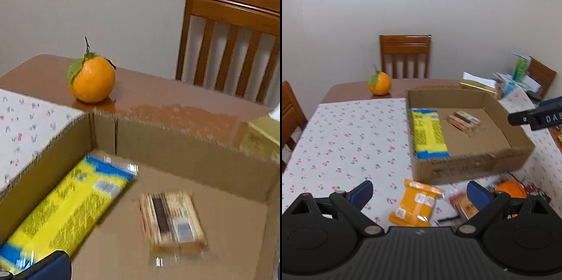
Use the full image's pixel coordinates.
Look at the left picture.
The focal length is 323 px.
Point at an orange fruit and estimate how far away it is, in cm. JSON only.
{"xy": [92, 84], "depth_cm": 48.8}
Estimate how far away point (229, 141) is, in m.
0.49
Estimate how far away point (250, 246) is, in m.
0.34
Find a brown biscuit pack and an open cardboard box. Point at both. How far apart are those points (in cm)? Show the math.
Brown biscuit pack: pixel (171, 223), depth ~ 31.9 cm
Open cardboard box: pixel (268, 187), depth ~ 37.3 cm
Offset across the image ~ 12.0 cm
Depth offset = 37.3 - 31.9 = 5.4 cm
Distance = sqrt(offset across the image**2 + depth offset**2) = sqrt(12.0**2 + 5.4**2) = 13.2 cm
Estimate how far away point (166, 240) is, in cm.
30.3
